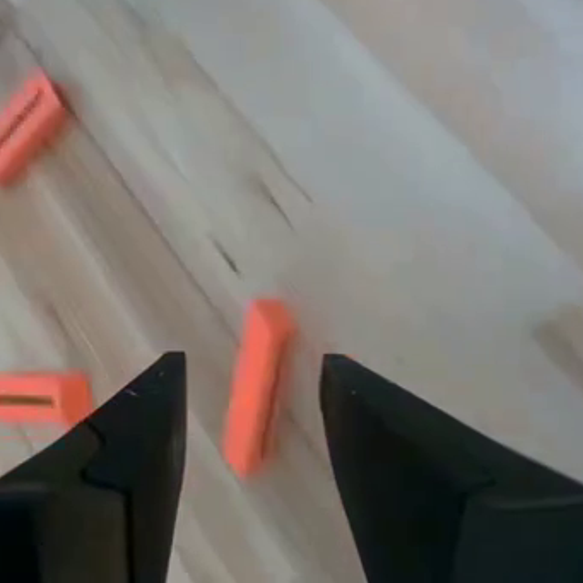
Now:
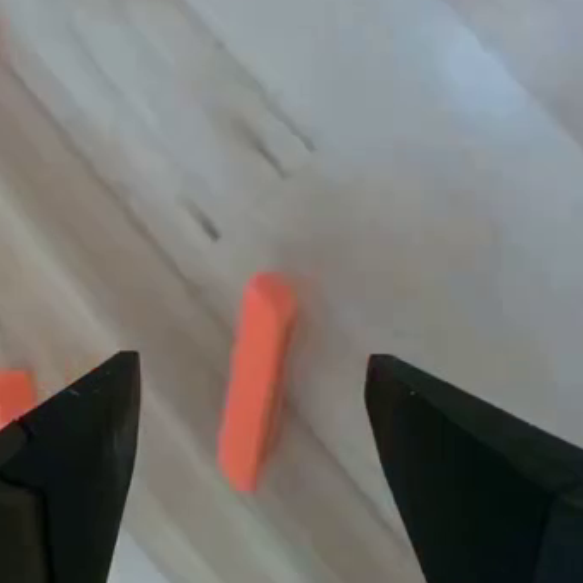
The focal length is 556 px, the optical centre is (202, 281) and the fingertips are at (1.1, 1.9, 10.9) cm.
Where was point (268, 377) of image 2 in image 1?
[266, 383]
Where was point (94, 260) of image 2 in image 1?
[142, 284]
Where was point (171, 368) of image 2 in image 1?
[196, 374]
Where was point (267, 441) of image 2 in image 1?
[265, 438]
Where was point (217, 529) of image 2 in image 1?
[226, 518]
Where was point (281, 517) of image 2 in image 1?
[276, 509]
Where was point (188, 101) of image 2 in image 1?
[220, 164]
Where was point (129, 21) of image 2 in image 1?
[179, 102]
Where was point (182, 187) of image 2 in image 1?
[211, 228]
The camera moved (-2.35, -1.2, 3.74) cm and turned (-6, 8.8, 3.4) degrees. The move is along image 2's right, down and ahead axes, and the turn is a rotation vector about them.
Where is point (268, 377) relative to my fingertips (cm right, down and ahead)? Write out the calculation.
Same point in image 1: (266, 383)
Lens distortion: small
Without the rotation = (266, 383) rotated by (6, -8.8, -3.4) degrees = (184, 322)
Disparity in x = 184 - 268 = -84 px
Pixels from centre = 184 - 202 = -18 px
Depth = (focal length * move right - pixels from centre * move ahead) / disparity = (556 * (-2.35) - (-18) * 3.74) / (-84) = (-1306.6 - (-67.32)) / (-84) = -1239.28 / (-84) = 14.8 cm
Right of the camera = (x - centre x) * depth / focal length = (268 - 202) * 14.8 / 556 = 1.8 cm
Down from the camera = (y - centre y) * depth / focal length = (377 - 281) * 14.8 / 556 = 2.6 cm
From the fingertips = (right, down, depth) - fingertips = (1.8, 2.6, 14.8) - (1.1, 1.9, 10.9) = (0.7, 0.7, 3.9) cm
Between the fingers? no
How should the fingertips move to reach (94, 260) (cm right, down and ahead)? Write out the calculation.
Same point in image 1: (142, 284)
Lens distortion: small
Without the rotation = (142, 284) rotated by (6, -8.8, -3.4) degrees = (51, 231)
Disparity in x = 51 - 94 = -43 px
Pixels from centre = 51 - 202 = -151 px
Depth = (focal length * move right - pixels from centre * move ahead) / disparity = (556 * (-2.35) - (-151) * 3.74) / (-43) = (-1306.6 - (-564.74)) / (-43) = -741.86 / (-43) = 17.3 cm
Right of the camera = (x - centre x) * depth / focal length = (94 - 202) * 17.3 / 556 = -3.4 cm
Down from the camera = (y - centre y) * depth / focal length = (260 - 281) * 17.3 / 556 = -0.7 cm
From the fingertips = (right, down, depth) - fingertips = (-3.4, -0.7, 17.3) - (1.1, 1.9, 10.9) = (-4.5, -2.6, 6.4) cm
Between the fingers? no
